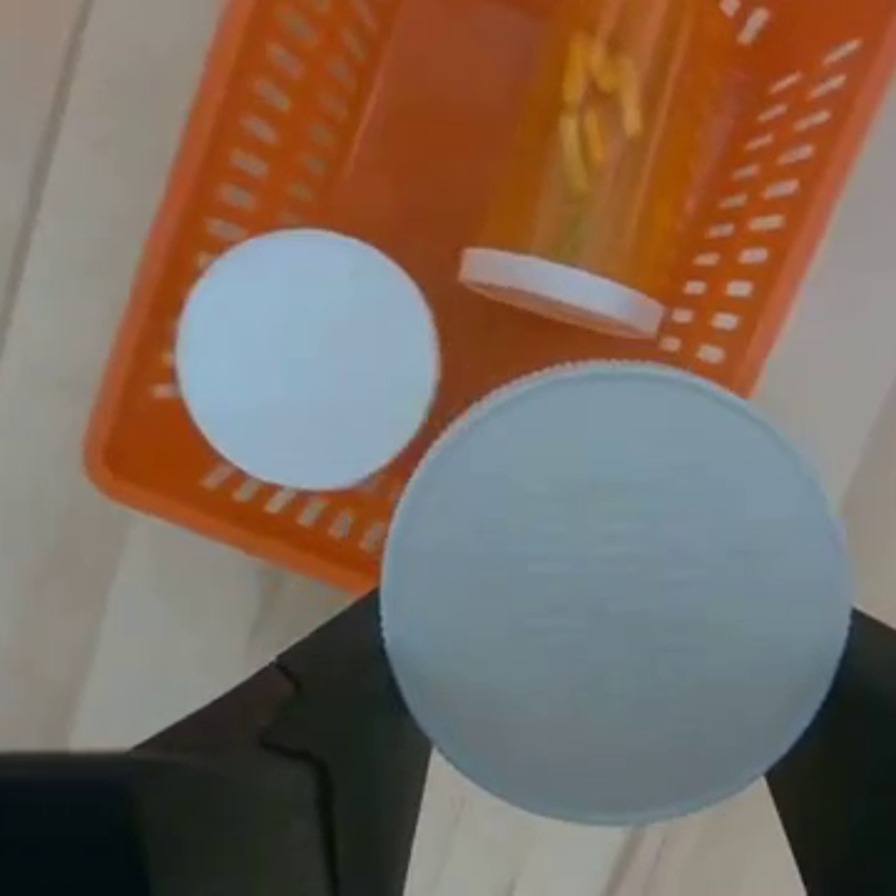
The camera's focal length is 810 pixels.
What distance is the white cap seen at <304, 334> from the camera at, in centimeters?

Roughly 13.8 cm.

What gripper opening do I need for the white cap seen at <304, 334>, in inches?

Roughly 1.8 in.

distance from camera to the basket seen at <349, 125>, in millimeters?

Roughly 192 mm.

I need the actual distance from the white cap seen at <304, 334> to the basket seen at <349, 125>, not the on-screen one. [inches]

Roughly 3.1 in.

